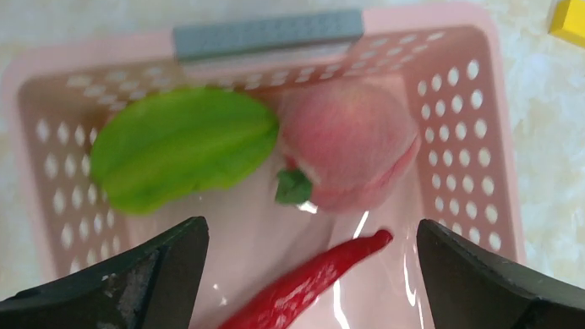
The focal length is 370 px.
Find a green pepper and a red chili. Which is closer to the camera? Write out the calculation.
Green pepper: pixel (182, 148), depth ≈ 17.8 cm
Red chili: pixel (283, 309), depth ≈ 21.7 cm
Depths: 17.8 < 21.7
Answer: green pepper
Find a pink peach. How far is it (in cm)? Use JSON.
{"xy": [351, 144], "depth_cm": 17.3}
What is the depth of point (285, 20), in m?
0.150
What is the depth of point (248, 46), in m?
0.148
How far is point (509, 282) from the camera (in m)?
0.084
